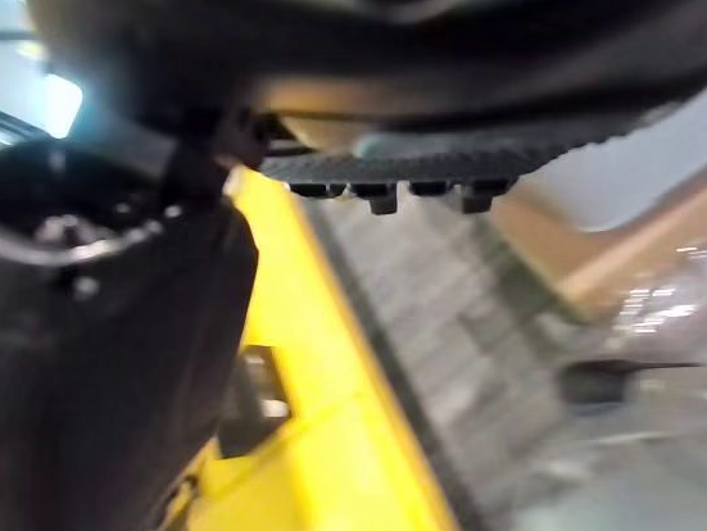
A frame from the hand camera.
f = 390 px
From where the picture was taken, the surface at (442, 176) is about 82 mm away.
The distance between the lens and the surface at (538, 386) is 598 mm.
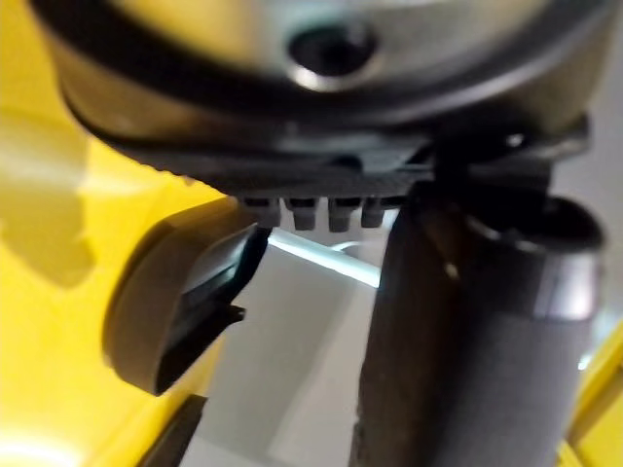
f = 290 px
From where the picture was taken, the surface at (193, 357) is about 255 mm away.
The distance between the lens and the surface at (205, 246) is 187 mm.
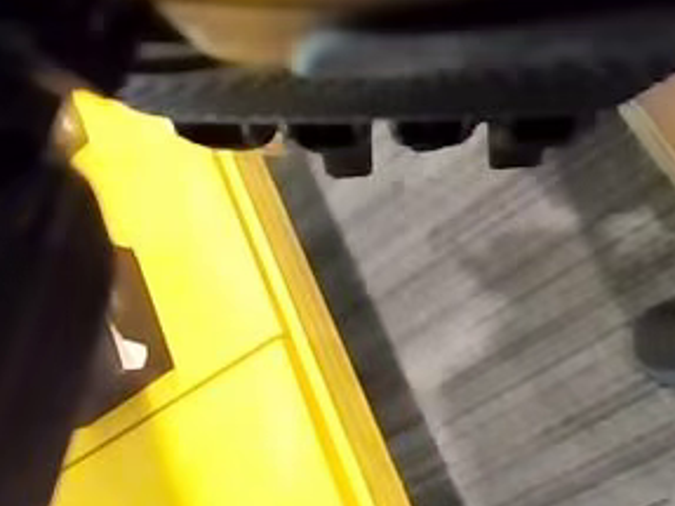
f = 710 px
From where the picture was taken, the surface at (556, 215) is about 664 mm away.
The distance between the lens and the surface at (372, 476) is 525 mm.
